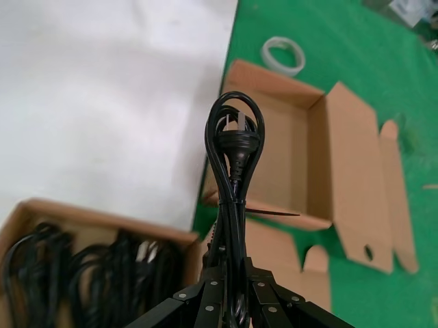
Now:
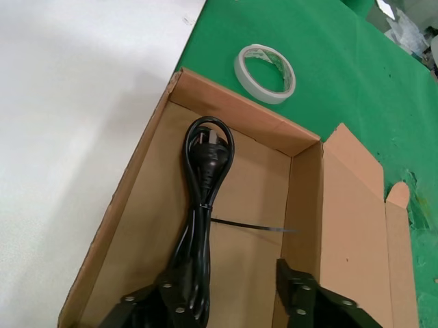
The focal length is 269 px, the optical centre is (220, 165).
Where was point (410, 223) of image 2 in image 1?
[400, 149]
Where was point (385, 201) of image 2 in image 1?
[379, 135]
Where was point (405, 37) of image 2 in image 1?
[412, 4]
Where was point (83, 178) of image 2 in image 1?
[190, 127]
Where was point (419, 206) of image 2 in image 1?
[408, 137]
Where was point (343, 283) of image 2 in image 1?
[348, 177]
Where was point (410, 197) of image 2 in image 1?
[400, 132]
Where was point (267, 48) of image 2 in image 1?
[282, 38]
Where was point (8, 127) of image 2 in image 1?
[149, 103]
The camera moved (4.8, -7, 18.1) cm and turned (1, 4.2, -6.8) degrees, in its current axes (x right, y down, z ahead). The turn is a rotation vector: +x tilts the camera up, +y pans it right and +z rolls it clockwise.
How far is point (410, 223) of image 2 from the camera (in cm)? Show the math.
Match in image 1: (400, 149)
Lens distortion: small
Corrected for the turn = (400, 149) rotated by (-1, -4.2, 6.8) degrees = (373, 174)
Parallax in y = 174 - 223 = -49 px
Pixels from centre = 174 - 165 = 9 px
Depth = (focal length * move down - pixels from centre * move ahead) / parallax = (269 * (-7) - 9 * 18.1) / (-49) = (-1883 - 162.9) / (-49) = -2045.9 / (-49) = 41.8 cm
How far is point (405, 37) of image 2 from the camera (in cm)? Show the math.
Match in image 1: (412, 4)
Lens distortion: small
Corrected for the turn = (412, 4) rotated by (-1, -4.2, 6.8) degrees = (398, 39)
Parallax in x = 398 - 405 = -7 px, too small to triangulate
Depth by eye ≈ 250.2 cm
